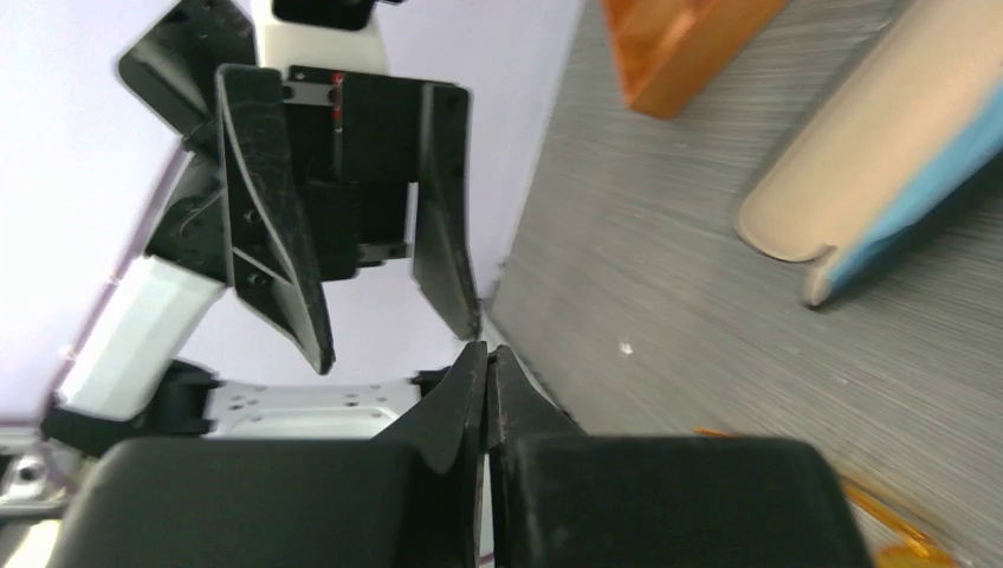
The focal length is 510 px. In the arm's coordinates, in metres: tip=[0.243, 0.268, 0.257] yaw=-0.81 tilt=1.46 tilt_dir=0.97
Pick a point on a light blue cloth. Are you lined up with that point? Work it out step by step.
Light blue cloth: at (976, 144)
Spot straight below the gripper: (932, 425)
Gap right in the image ≈ 0.074 m
Gap up in the image ≈ 0.101 m
Image right, in the arm's axes = (cos(yaw), sin(yaw)) = (cos(-0.81), sin(-0.81)) = (0.689, -0.724)
Image up, in the arm's axes = (-sin(yaw), cos(yaw)) = (0.724, 0.689)
Move = gap right × image right + gap up × image up = 0.074 × (0.689, -0.724) + 0.101 × (0.724, 0.689) = (0.124, 0.016) m
Target = tip + move = (0.243, 0.268) + (0.124, 0.016) = (0.367, 0.284) m
Distance to move = √(0.124² + 0.016²) = 0.125 m
Lined up (within 0.02 m)? 0.125 ≥ 0.02, so no
